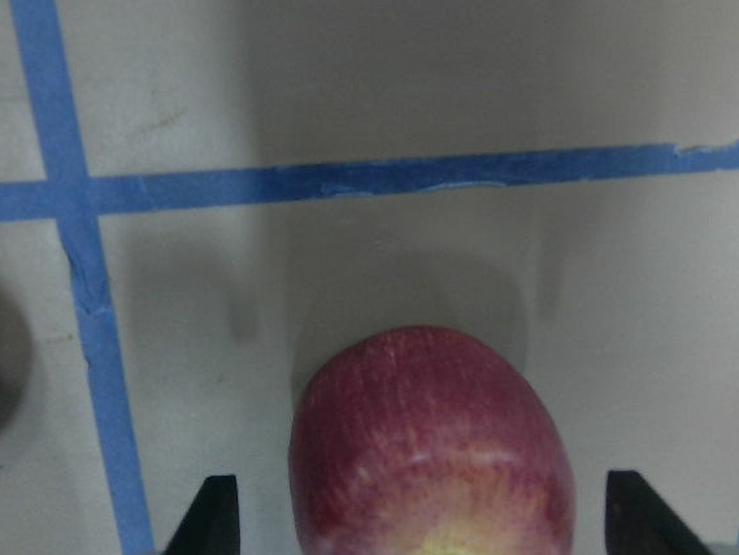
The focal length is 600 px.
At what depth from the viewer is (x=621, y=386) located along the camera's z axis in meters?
0.21

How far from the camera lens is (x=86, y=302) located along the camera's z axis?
0.542 feet

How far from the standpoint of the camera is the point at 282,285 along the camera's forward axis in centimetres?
17.6

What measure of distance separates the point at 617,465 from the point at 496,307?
3.48 inches

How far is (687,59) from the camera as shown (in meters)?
0.18

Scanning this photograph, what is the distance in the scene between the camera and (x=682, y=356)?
0.710ft

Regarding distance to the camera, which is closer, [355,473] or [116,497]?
[355,473]

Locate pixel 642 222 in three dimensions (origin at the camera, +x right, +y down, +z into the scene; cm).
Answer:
(8.8, -1.8, 19.4)

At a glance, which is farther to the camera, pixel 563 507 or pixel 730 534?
pixel 730 534

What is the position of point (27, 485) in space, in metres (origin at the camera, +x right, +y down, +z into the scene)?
(-0.102, 0.062, 0.180)

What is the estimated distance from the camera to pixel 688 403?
22.5 centimetres

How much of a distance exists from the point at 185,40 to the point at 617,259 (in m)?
0.14

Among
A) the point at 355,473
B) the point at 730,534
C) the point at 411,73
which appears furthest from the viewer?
the point at 730,534

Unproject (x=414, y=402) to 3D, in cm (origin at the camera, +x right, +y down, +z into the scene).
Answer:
(1.1, 3.0, 14.6)

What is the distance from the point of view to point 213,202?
0.16m

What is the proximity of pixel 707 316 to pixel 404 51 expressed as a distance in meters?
0.14

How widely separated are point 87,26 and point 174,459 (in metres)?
0.12

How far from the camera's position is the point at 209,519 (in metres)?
0.13

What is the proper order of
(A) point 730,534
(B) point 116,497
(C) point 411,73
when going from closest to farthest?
1. (C) point 411,73
2. (B) point 116,497
3. (A) point 730,534

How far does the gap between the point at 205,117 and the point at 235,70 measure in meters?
0.01

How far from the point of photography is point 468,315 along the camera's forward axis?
19.2cm

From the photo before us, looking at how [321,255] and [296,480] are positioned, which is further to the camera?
[321,255]
